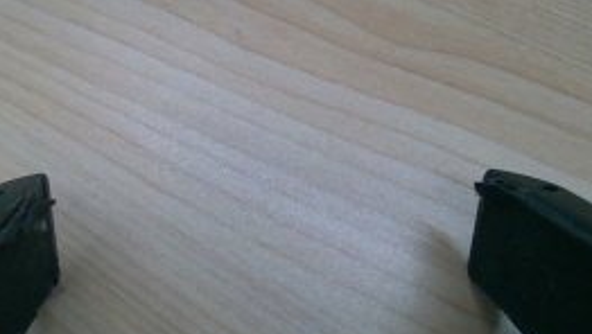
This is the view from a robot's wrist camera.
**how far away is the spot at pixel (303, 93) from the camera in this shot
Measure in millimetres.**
124 millimetres or so.

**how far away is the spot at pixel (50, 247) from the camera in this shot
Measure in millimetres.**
82 millimetres or so.

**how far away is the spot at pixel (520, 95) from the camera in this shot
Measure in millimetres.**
132 millimetres or so.

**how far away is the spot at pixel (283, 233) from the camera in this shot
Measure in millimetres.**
107 millimetres or so.

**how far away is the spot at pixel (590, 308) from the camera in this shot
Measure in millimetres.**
70 millimetres or so.

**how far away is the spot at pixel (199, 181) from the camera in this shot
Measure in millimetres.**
109 millimetres or so.

